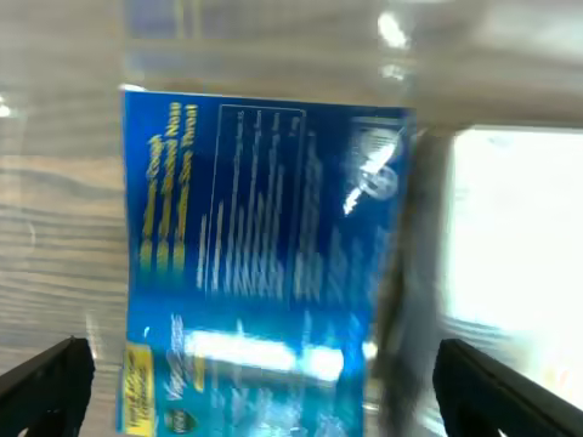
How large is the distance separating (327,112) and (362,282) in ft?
0.164

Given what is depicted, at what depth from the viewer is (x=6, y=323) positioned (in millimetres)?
159

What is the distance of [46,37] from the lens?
0.447 feet

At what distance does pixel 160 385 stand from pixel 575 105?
0.165 meters

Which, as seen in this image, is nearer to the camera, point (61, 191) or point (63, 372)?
point (63, 372)

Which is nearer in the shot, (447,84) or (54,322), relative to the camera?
(447,84)

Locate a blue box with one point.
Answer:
[261, 243]

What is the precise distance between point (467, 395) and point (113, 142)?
0.135 meters

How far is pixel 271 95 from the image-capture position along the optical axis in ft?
0.454

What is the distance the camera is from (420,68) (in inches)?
5.38

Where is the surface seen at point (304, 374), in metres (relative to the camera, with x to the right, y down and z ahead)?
(0.004, 0.048, 0.122)

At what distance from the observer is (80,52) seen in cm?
13.7

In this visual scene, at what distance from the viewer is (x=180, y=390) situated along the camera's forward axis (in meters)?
0.125

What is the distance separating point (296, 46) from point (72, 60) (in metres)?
0.082

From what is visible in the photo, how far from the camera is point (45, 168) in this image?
145mm

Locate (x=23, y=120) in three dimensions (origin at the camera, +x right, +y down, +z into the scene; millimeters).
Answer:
(-103, -38, 142)

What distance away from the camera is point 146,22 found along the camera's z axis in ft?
0.442

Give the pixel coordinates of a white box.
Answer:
(553, 243)

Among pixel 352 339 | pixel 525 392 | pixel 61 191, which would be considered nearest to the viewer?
pixel 525 392
